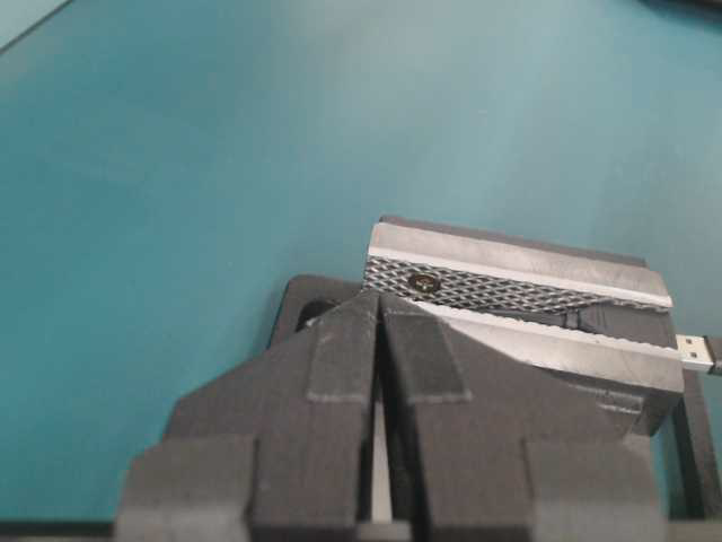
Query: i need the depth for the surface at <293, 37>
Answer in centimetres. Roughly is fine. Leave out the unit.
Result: 44
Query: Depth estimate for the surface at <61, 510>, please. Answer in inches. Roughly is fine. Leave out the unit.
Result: 9
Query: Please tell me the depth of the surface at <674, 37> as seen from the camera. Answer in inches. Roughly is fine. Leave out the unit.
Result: 19
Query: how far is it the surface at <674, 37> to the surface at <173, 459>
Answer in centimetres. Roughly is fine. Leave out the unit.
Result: 50
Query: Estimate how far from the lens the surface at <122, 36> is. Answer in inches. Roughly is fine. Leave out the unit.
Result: 17
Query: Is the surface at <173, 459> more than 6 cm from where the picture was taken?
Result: yes
